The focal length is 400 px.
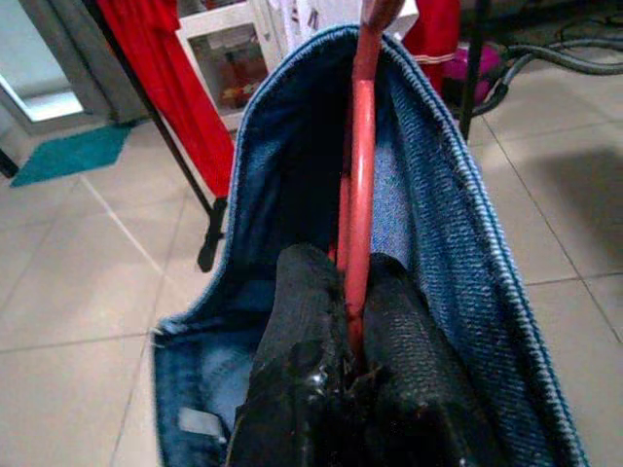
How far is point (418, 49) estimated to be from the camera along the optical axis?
679 mm

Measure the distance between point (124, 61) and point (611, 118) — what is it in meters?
1.243

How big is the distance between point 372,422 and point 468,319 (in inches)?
1.02

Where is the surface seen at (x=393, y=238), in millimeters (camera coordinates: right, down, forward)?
(23, 2, 106)

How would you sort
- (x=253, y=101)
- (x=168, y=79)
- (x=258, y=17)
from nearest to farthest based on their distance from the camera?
(x=253, y=101) → (x=168, y=79) → (x=258, y=17)

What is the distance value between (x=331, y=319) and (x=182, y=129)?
2.924 feet

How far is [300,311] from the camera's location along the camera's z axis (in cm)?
6.5

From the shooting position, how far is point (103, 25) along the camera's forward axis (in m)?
0.769

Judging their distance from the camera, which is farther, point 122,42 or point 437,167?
point 122,42

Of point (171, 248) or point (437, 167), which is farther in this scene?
point (171, 248)

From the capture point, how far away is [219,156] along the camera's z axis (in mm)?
883

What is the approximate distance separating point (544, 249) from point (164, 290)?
941 millimetres

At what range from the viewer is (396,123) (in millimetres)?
93

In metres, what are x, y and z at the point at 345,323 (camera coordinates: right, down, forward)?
(0.006, 0.016, 0.067)

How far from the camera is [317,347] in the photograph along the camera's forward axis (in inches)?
2.32

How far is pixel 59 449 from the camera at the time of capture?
841 millimetres

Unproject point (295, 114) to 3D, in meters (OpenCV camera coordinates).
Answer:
(-0.004, -0.033, 0.110)

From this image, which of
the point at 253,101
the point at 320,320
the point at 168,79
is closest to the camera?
the point at 320,320

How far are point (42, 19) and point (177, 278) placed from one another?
1.042 meters

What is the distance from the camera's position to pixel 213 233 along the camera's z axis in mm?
1089

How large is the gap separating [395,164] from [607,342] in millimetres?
885

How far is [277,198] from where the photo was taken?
0.413 feet
